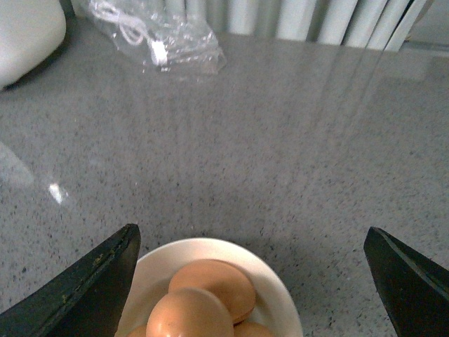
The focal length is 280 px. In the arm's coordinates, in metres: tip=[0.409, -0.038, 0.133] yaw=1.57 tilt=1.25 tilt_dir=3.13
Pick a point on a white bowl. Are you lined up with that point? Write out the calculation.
White bowl: pixel (275, 312)
Where the gripper would land if it went straight down: (231, 307)
Gap right in the image ≈ 0.027 m
Gap up in the image ≈ -0.001 m
Image right, in the arm's axes = (cos(yaw), sin(yaw)) = (cos(1.57), sin(1.57)) = (0.001, 1.000)
Image up, in the arm's axes = (-sin(yaw), cos(yaw)) = (-1.000, 0.001)
Move = gap right × image right + gap up × image up = 0.027 × (0.001, 1.000) + (-0.001) × (-1.000, 0.001) = (0.001, 0.027) m
Goal = tip + move = (0.409, -0.038) + (0.001, 0.027) = (0.410, -0.011) m
Length of the move = √(0.001² + 0.027²) = 0.027 m
Lined up (within 0.02 m)? 0.027 ≥ 0.02, so no
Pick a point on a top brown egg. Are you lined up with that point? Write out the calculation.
Top brown egg: pixel (215, 276)
Where the gripper would land if it went straight down: (231, 307)
Gap right in the image ≈ -0.010 m
Gap up in the image ≈ 0.017 m
Image right, in the arm's axes = (cos(yaw), sin(yaw)) = (cos(1.57), sin(1.57)) = (0.001, 1.000)
Image up, in the arm's axes = (-sin(yaw), cos(yaw)) = (-1.000, 0.001)
Move = gap right × image right + gap up × image up = -0.010 × (0.001, 1.000) + 0.017 × (-1.000, 0.001) = (-0.017, -0.010) m
Goal = tip + move = (0.409, -0.038) + (-0.017, -0.010) = (0.392, -0.048) m
Length of the move = √((-0.017)² + (-0.010)²) = 0.01972 m
Lined up (within 0.02 m)? 0.01972 < 0.02, so yes
